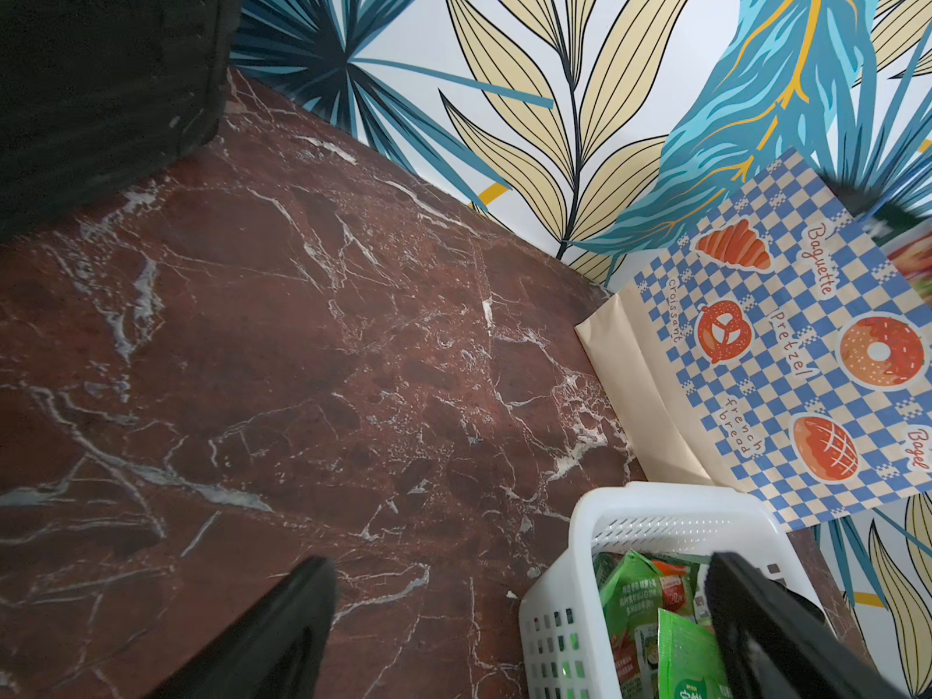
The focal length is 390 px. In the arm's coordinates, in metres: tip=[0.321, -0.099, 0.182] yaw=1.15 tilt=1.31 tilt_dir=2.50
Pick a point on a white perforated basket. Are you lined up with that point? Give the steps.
White perforated basket: pixel (663, 518)
Going straight down, the gripper lands at: (304, 660)
Offset right in the picture ≈ 0.176 m
Offset up in the picture ≈ 0.077 m
Picture right, in the arm's axes = (cos(yaw), sin(yaw)) = (cos(1.15), sin(1.15)) = (0.408, 0.913)
Picture up, in the arm's axes = (-sin(yaw), cos(yaw)) = (-0.913, 0.408)
Move = offset right * picture right + offset up * picture up = 0.176 * (0.408, 0.913) + 0.077 * (-0.913, 0.408) = (0.002, 0.192) m
Goal = tip + move = (0.321, -0.099) + (0.002, 0.192) = (0.323, 0.093) m
Distance to move = sqrt(0.002^2 + 0.192^2) = 0.192 m
Lined up (within 0.02 m)? 0.192 >= 0.02, so no
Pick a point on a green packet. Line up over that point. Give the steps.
Green packet: pixel (690, 663)
Going straight down, the gripper lands at: (304, 660)
Offset right in the picture ≈ 0.167 m
Offset up in the picture ≈ 0.001 m
Picture right, in the arm's axes = (cos(yaw), sin(yaw)) = (cos(1.15), sin(1.15)) = (0.408, 0.913)
Picture up, in the arm's axes = (-sin(yaw), cos(yaw)) = (-0.913, 0.408)
Move = offset right * picture right + offset up * picture up = 0.167 * (0.408, 0.913) + 0.001 * (-0.913, 0.408) = (0.067, 0.153) m
Goal = tip + move = (0.321, -0.099) + (0.067, 0.153) = (0.388, 0.054) m
Distance to move = sqrt(0.067^2 + 0.153^2) = 0.167 m
Lined up before moving (within 0.02 m)? 0.167 >= 0.02, so no
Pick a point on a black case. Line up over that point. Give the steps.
Black case: pixel (92, 81)
Going straight down, the gripper lands at: (304, 660)
Offset right in the picture ≈ -0.187 m
Offset up in the picture ≈ 0.179 m
Picture right, in the arm's axes = (cos(yaw), sin(yaw)) = (cos(1.15), sin(1.15)) = (0.408, 0.913)
Picture up, in the arm's axes = (-sin(yaw), cos(yaw)) = (-0.913, 0.408)
Move = offset right * picture right + offset up * picture up = -0.187 * (0.408, 0.913) + 0.179 * (-0.913, 0.408) = (-0.240, -0.098) m
Goal = tip + move = (0.321, -0.099) + (-0.240, -0.098) = (0.081, -0.197) m
Distance to move = sqrt((-0.240)^2 + (-0.098)^2) = 0.259 m
Lined up before moving (within 0.02 m)? 0.259 >= 0.02, so no
